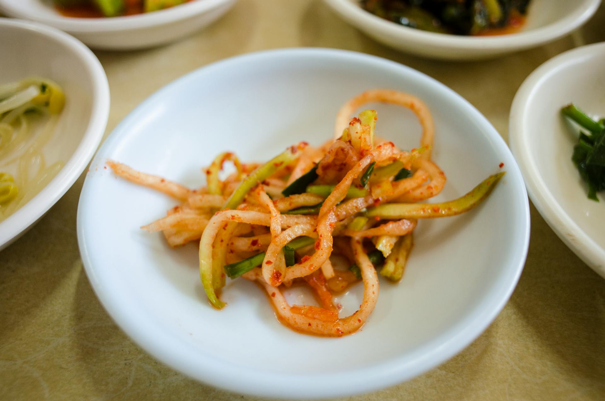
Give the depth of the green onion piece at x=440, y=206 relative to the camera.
Around 14.1 centimetres.
